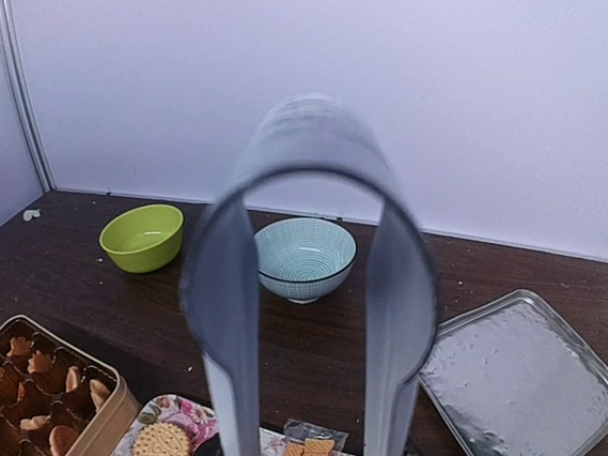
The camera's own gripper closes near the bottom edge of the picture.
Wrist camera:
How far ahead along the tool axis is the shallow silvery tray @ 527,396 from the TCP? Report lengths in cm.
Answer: 13.3 centimetres.
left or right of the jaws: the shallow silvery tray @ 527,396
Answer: Right.
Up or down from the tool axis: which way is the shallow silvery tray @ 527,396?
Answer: Down.
